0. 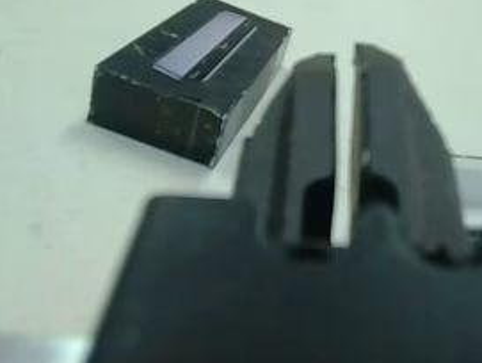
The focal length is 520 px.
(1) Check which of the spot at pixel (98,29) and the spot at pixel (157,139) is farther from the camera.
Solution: the spot at pixel (98,29)
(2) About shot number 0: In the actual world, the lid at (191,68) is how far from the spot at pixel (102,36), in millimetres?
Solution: 60 mm
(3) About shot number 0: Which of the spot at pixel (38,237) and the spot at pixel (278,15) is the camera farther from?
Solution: the spot at pixel (278,15)
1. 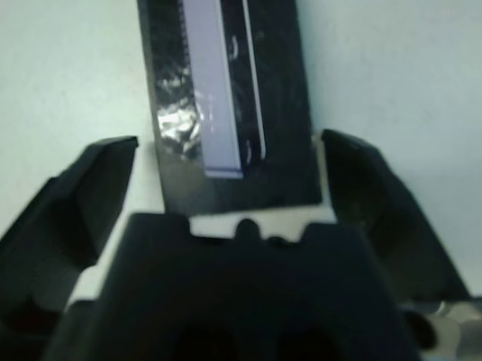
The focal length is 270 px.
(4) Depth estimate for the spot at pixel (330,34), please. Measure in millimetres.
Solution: 127 mm
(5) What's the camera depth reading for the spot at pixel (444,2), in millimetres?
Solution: 123 mm
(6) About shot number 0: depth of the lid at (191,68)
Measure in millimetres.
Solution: 171 mm
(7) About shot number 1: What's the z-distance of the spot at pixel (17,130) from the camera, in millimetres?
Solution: 142 mm
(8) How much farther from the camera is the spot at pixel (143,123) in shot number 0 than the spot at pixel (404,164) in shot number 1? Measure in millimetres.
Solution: 29 mm
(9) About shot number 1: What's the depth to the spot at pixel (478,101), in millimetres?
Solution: 129 mm
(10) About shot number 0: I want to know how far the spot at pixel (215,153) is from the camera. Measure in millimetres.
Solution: 163 mm
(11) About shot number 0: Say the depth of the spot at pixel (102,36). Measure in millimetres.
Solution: 213 mm
